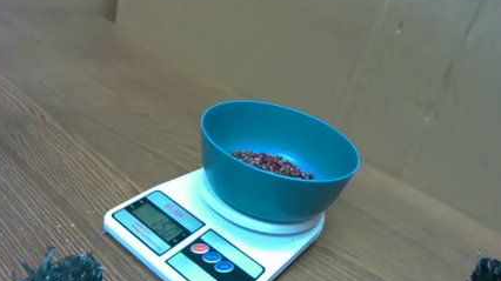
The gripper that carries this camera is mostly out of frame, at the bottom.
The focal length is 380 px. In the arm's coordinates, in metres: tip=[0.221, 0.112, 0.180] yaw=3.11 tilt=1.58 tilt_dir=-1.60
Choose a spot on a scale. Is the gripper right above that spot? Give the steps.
Scale: pixel (215, 251)
Where the gripper would land: below the image
Gap right in the image ~ -0.014 m
Gap up in the image ~ 0.195 m
Image right, in the arm's axes = (cos(yaw), sin(yaw)) = (cos(3.11), sin(3.11)) = (-1.000, 0.032)
Image up, in the arm's axes = (-sin(yaw), cos(yaw)) = (-0.032, -1.000)
Move = gap right * image right + gap up * image up = -0.014 * (-1.000, 0.032) + 0.195 * (-0.032, -1.000) = (0.008, -0.195) m
Target = tip + move = (0.221, 0.112) + (0.008, -0.195) = (0.229, -0.083) m
Length of the move = sqrt(0.008**2 + (-0.195)**2) = 0.195 m
Lined up (within 0.02 m)? 0.195 >= 0.02, so no
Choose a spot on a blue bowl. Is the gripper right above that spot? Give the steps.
Blue bowl: pixel (252, 126)
Where the gripper would land: below the image
Gap right in the image ~ -0.011 m
Gap up in the image ~ 0.356 m
Image right, in the arm's axes = (cos(yaw), sin(yaw)) = (cos(3.11), sin(3.11)) = (-1.000, 0.032)
Image up, in the arm's axes = (-sin(yaw), cos(yaw)) = (-0.032, -1.000)
Move = gap right * image right + gap up * image up = -0.011 * (-1.000, 0.032) + 0.356 * (-0.032, -1.000) = (0.000, -0.356) m
Target = tip + move = (0.221, 0.112) + (0.000, -0.356) = (0.221, -0.244) m
Length of the move = sqrt(0.000**2 + (-0.356)**2) = 0.356 m
Lined up (within 0.02 m)? 0.356 >= 0.02, so no
